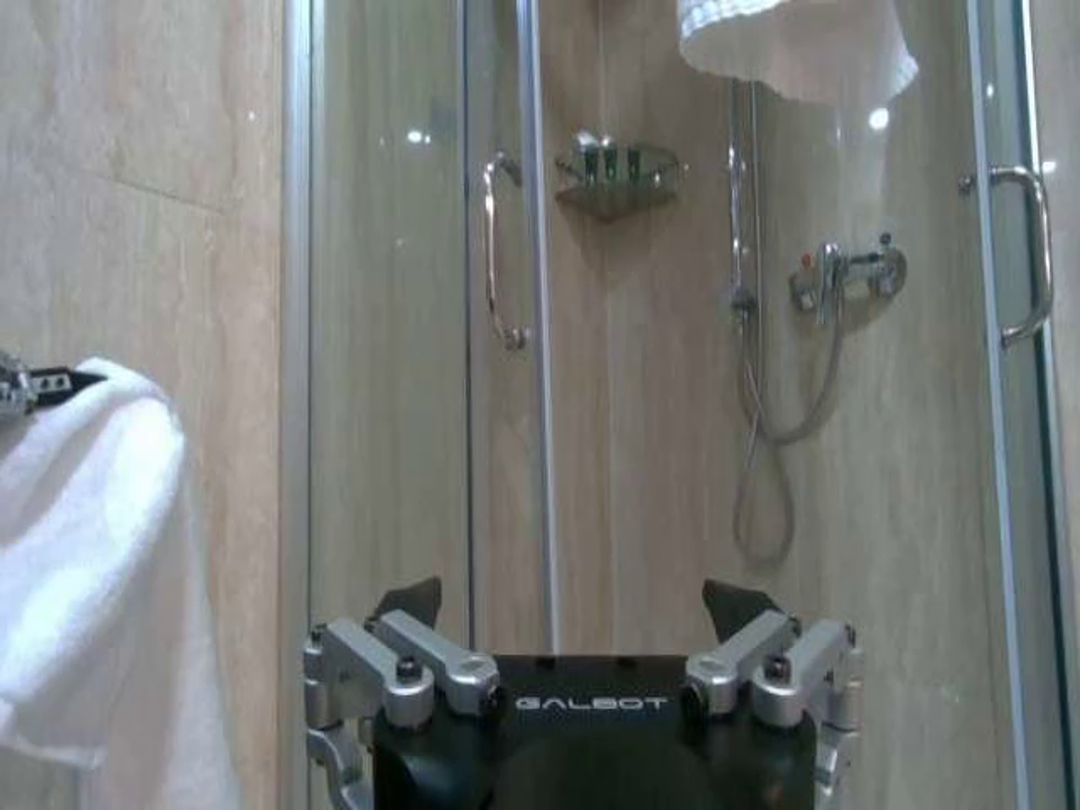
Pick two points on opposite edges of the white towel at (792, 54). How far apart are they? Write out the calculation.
Actual size ~ 20.8 cm
Edge pixels: (684, 54), (910, 54)
Apparent size = 910 - 684 = 226 px
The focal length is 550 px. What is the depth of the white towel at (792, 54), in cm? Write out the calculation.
Distance from the camera = focal length * actual size / apparent size = 550 * 20.8 / 226 = 50.6 cm
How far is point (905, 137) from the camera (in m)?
1.084
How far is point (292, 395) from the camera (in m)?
0.814
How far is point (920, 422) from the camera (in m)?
1.031
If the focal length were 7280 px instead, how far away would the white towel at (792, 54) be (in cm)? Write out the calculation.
Distance from the camera = focal length * actual size / apparent size = 7280 * 20.8 / 226 = 670.0 cm
